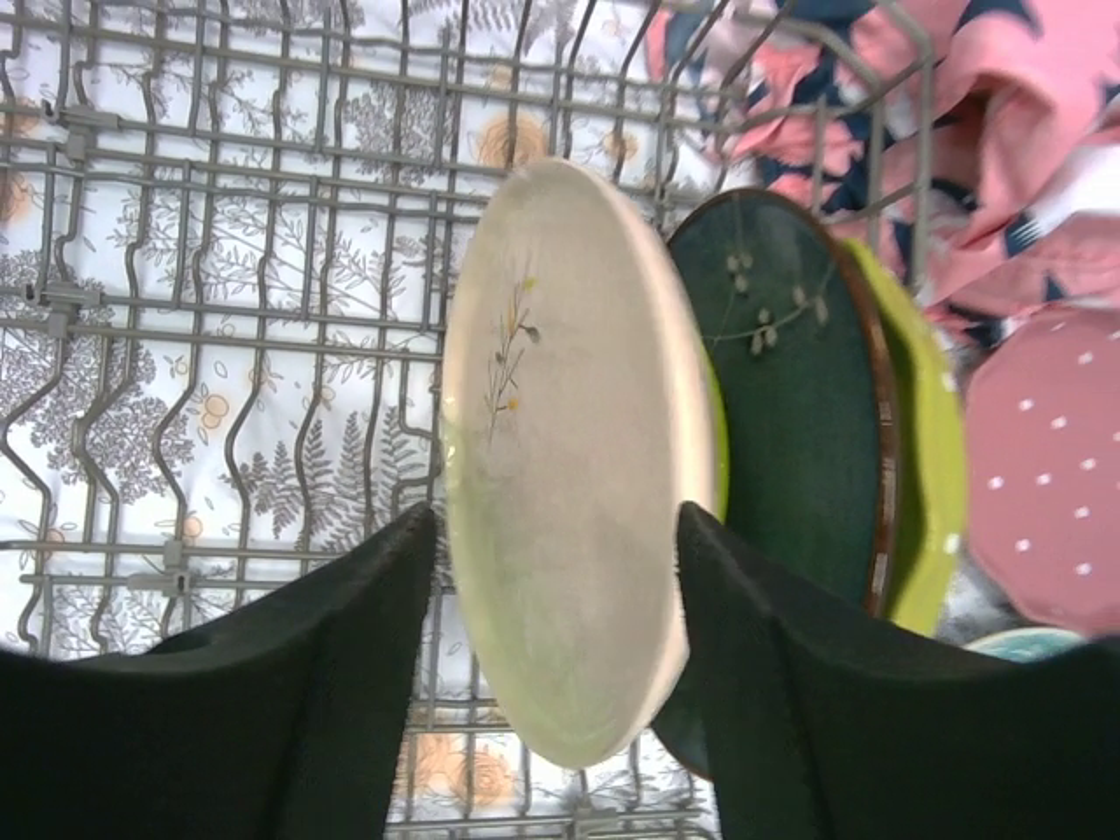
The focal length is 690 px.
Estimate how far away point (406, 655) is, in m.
0.119
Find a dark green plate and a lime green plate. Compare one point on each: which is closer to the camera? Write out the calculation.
Dark green plate: at (783, 301), depth ≈ 23.4 cm
Lime green plate: at (935, 476), depth ≈ 18.5 cm
Compare the depths: 18.5 < 23.4
Closer to the camera: lime green plate
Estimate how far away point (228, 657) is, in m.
0.066
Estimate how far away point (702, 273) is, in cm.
28.1
